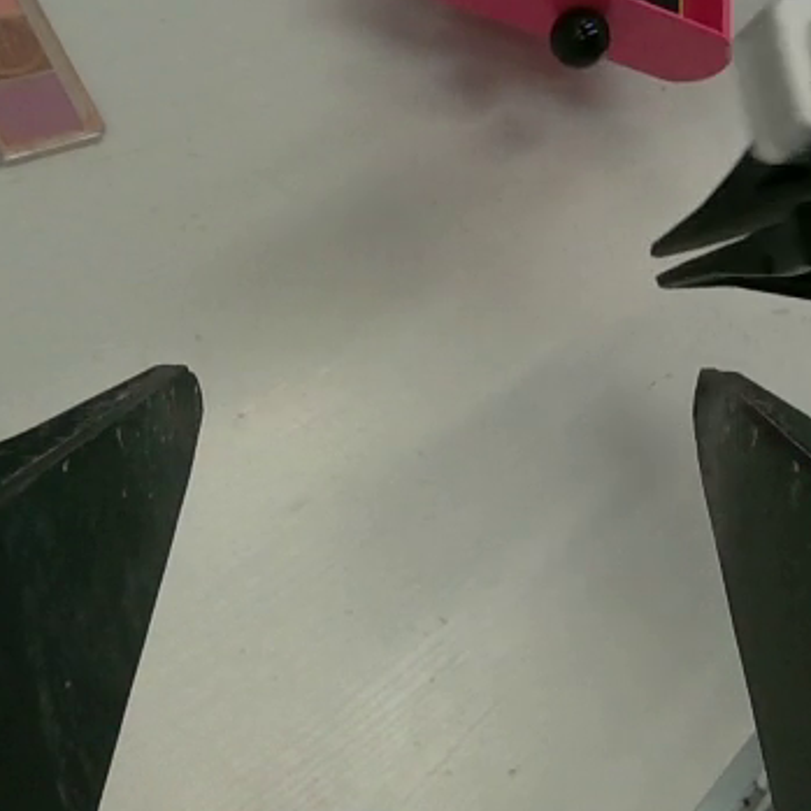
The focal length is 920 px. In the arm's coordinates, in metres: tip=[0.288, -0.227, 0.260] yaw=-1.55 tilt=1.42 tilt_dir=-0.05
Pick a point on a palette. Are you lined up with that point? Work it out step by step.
Palette: at (5, 56)
Going straight down, the gripper lands at: (182, 623)
Error right in the image ≈ -0.115 m
Error up in the image ≈ 0.225 m
Image right, in the arm's axes = (cos(yaw), sin(yaw)) = (cos(-1.55), sin(-1.55)) = (0.021, -1.000)
Image up, in the arm's axes = (-sin(yaw), cos(yaw)) = (1.000, 0.021)
Move = error right × image right + error up × image up = -0.115 × (0.021, -1.000) + 0.225 × (1.000, 0.021) = (0.223, 0.120) m
New position = tip + move = (0.288, -0.227) + (0.223, 0.120) = (0.511, -0.107) m
Length of the move = √(0.223² + 0.120²) = 0.253 m
Lined up (within 0.02 m)? 0.253 ≥ 0.02, so no
